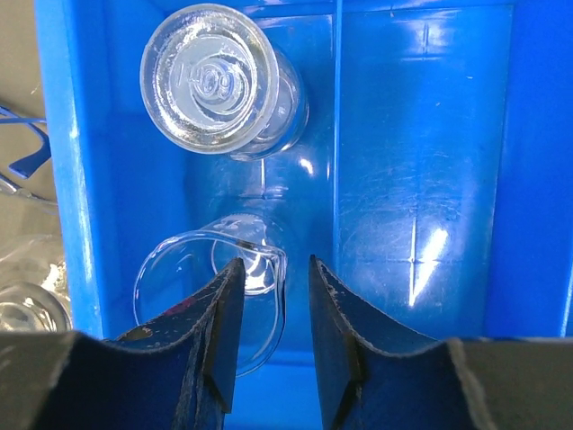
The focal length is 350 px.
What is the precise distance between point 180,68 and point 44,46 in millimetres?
49

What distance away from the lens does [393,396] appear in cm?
4.9

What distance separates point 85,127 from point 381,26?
0.140 meters

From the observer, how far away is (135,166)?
0.137m

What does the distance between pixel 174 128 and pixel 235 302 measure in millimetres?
57

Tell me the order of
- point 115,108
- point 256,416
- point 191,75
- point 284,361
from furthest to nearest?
point 284,361 > point 256,416 > point 115,108 > point 191,75

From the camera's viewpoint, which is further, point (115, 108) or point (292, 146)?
point (292, 146)

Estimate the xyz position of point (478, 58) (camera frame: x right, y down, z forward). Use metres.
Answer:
(0.092, -0.075, 0.167)

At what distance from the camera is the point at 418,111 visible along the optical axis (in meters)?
0.175

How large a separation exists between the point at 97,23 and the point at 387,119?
130 millimetres

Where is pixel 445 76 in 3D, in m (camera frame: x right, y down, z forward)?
(0.077, -0.068, 0.171)

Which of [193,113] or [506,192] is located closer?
[193,113]

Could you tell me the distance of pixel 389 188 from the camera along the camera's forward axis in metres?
0.184

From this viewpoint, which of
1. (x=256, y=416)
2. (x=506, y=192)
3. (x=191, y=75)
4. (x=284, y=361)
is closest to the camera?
(x=191, y=75)

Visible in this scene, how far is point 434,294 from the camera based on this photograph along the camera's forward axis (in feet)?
0.625

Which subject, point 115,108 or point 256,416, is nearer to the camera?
point 115,108

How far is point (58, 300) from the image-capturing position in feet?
0.516

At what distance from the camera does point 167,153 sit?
0.164 metres

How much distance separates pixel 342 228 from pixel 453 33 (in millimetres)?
108

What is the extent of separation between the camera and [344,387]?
0.067m

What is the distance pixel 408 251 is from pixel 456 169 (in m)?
0.048

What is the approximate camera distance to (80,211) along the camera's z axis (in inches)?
4.56

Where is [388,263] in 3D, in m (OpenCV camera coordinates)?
(0.055, 0.026, 0.191)
